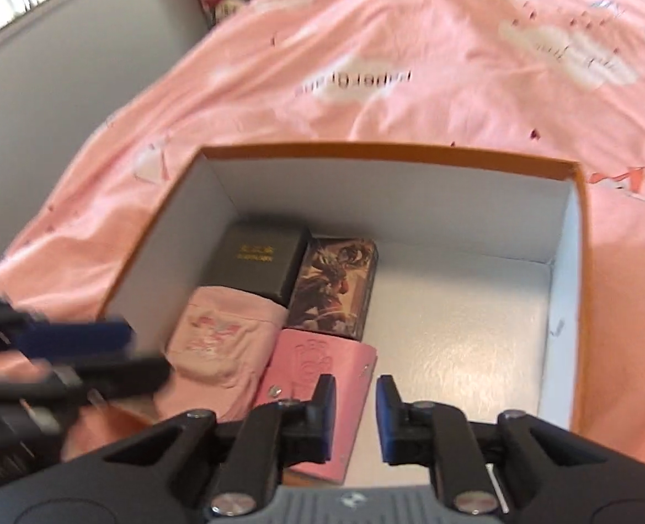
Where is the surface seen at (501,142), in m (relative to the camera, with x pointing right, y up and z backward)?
(0.183, 0.127, -0.390)

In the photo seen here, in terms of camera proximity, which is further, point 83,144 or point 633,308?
point 83,144

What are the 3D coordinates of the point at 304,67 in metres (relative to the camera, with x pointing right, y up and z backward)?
(-0.031, 0.293, -0.578)

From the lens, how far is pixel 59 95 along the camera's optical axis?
120.5 cm

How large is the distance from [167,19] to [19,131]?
2.882ft

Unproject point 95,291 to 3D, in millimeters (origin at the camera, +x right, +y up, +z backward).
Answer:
(-192, -22, -312)

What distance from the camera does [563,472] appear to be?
0.186 feet

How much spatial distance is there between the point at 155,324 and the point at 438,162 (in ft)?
0.779

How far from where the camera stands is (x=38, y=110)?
1.138 metres

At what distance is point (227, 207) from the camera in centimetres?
37.1

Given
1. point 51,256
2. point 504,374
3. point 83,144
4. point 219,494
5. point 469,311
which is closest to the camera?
point 219,494

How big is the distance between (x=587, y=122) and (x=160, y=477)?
505mm

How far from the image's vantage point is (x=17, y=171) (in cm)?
111.2

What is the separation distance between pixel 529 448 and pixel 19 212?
1.550 meters

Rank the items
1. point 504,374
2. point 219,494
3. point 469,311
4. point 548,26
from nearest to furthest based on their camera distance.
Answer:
point 219,494 → point 504,374 → point 469,311 → point 548,26

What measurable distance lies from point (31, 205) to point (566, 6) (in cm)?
161.8

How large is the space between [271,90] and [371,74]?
14.8 cm

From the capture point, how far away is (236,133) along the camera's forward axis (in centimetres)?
47.5

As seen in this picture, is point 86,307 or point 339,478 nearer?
point 339,478

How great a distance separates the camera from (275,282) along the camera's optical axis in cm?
32.2

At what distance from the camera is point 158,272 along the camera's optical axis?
30.1cm

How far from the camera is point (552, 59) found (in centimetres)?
49.3

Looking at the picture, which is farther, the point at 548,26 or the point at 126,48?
the point at 126,48
